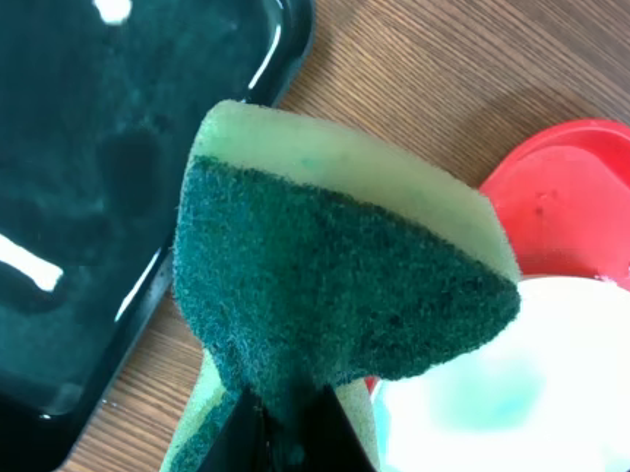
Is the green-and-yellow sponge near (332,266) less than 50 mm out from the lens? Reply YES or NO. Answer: NO
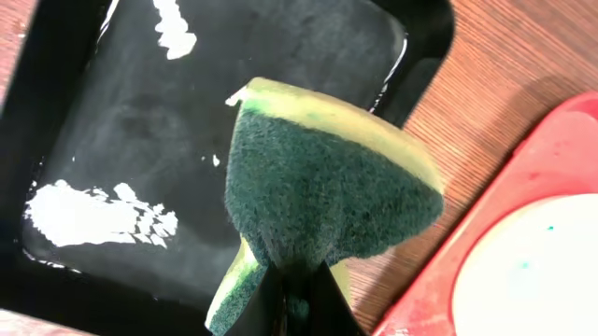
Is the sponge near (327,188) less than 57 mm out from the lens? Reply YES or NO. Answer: NO
